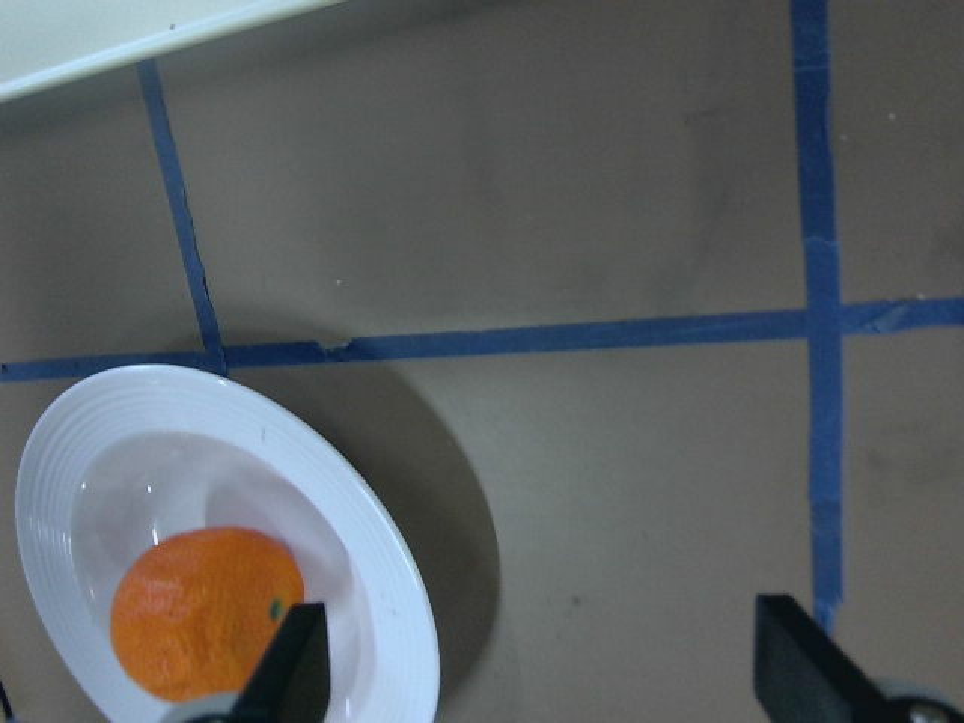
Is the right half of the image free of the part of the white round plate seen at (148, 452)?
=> yes
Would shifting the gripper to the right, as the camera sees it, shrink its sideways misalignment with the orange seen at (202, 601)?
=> no
